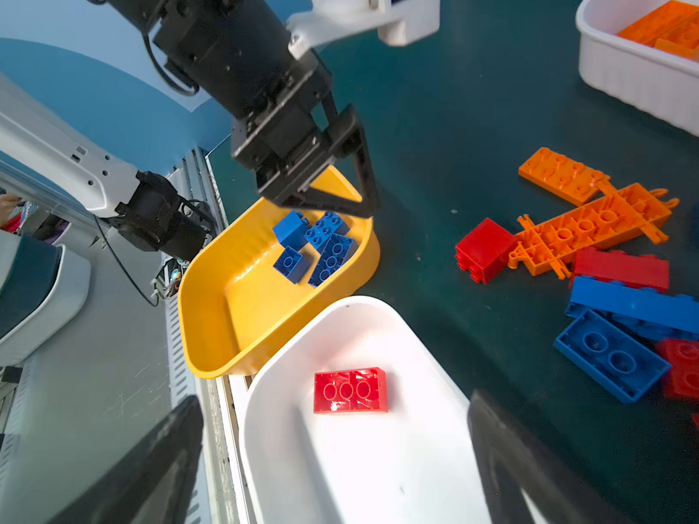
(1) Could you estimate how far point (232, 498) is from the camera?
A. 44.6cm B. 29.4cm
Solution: B
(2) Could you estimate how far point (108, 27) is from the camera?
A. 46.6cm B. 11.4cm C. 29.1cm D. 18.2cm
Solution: A
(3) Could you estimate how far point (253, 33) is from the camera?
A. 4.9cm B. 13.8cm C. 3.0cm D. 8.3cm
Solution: B
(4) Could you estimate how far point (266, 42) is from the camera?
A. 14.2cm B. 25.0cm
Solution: A
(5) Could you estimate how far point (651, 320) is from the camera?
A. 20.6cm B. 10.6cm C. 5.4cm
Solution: A
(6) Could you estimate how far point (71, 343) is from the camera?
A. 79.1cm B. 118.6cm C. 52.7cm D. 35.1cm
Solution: C
